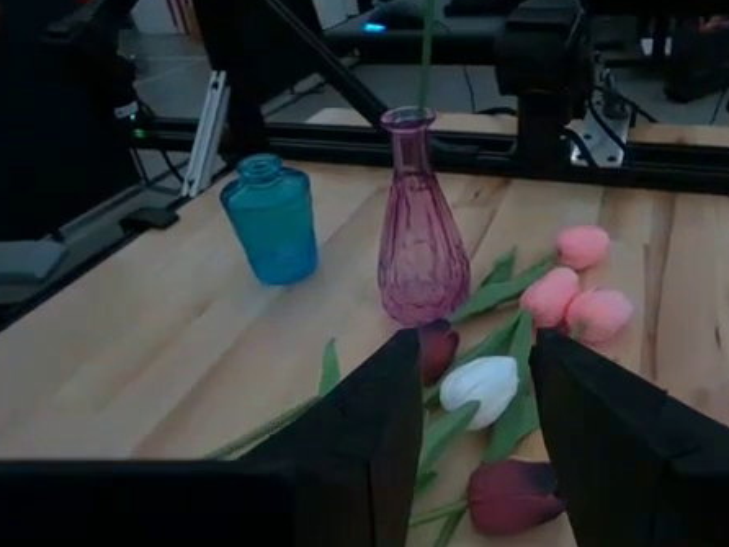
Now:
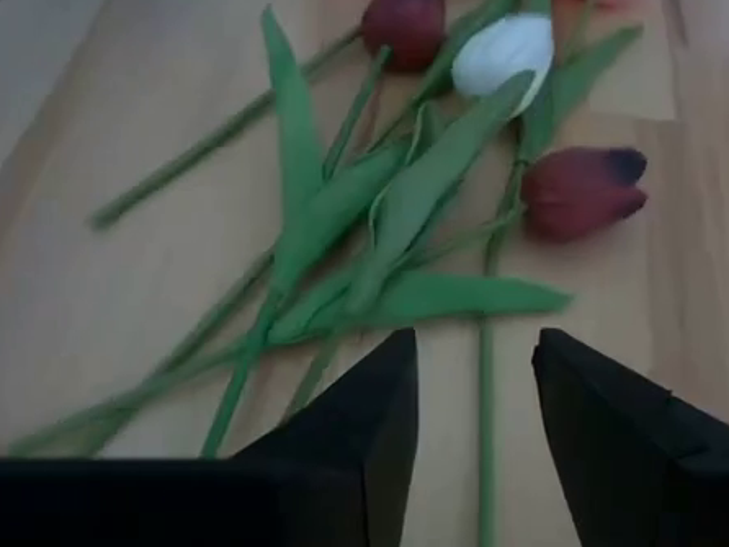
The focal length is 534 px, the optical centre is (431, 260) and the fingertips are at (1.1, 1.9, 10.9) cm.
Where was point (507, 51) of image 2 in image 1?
[473, 382]
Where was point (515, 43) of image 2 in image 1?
[481, 376]
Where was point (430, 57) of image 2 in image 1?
[437, 377]
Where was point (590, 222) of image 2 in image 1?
[510, 523]
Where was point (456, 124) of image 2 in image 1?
[424, 430]
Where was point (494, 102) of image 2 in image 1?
[451, 418]
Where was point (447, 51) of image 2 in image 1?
[445, 374]
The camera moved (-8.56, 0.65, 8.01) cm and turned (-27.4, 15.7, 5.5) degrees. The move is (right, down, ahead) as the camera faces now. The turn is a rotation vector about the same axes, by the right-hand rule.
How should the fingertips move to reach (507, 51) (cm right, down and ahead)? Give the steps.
Match in image 1: (473, 382)
Lens distortion: small
With the camera's turn undone = (473, 382) rotated by (27.4, -15.7, -5.5) degrees = (321, 123)
Parallax in x = 321 - 507 = -186 px
Pixels from centre = 321 - 431 = -110 px
Depth = (focal length × move right - pixels from centre × move ahead) / parallax = (534 × (-8.56) - (-110) × 8.01) / (-186) = (-4571.04 - (-881.1)) / (-186) = -3689.94 / (-186) = 19.8 cm
Right of the camera = (x - centre x) × depth / focal length = (507 - 431) × 19.8 / 534 = 2.8 cm
Down from the camera = (y - centre y) × depth / focal length = (51 - 260) × 19.8 / 534 = -7.7 cm
Offset = (right, down, depth) - fingertips = (2.8, -7.7, 19.8) - (1.1, 1.9, 10.9) = (1.7, -9.6, 8.9) cm
Between the fingers? no
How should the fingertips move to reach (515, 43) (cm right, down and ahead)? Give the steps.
Match in image 1: (481, 376)
Lens distortion: small
With the camera's turn undone = (481, 376) rotated by (27.4, -15.7, -5.5) degrees = (329, 116)
Parallax in x = 329 - 515 = -186 px
Pixels from centre = 329 - 431 = -102 px
Depth = (focal length × move right - pixels from centre × move ahead) / parallax = (534 × (-8.56) - (-102) × 8.01) / (-186) = (-4571.04 - (-817.02)) / (-186) = -3754.02 / (-186) = 20.2 cm
Right of the camera = (x - centre x) × depth / focal length = (515 - 431) × 20.2 / 534 = 3.2 cm
Down from the camera = (y - centre y) × depth / focal length = (43 - 260) × 20.2 / 534 = -8.2 cm
Offset = (right, down, depth) - fingertips = (3.2, -8.2, 20.2) - (1.1, 1.9, 10.9) = (2.1, -10.1, 9.3) cm
Between the fingers? no
